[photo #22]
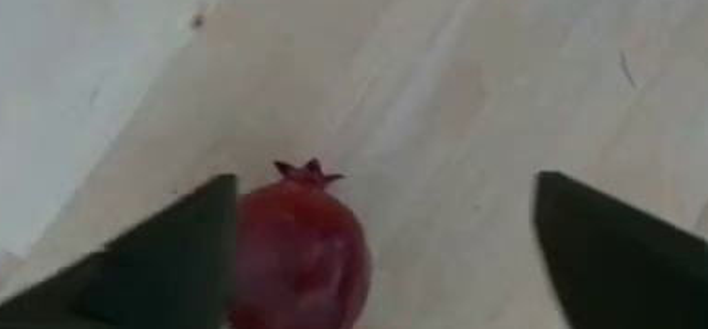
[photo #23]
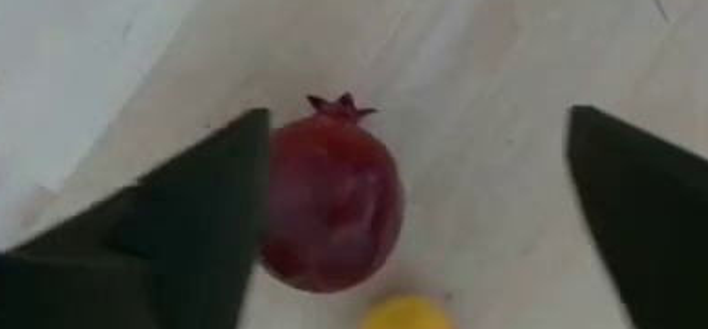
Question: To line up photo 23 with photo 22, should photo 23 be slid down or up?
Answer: Down

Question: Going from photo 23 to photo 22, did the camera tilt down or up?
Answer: Up

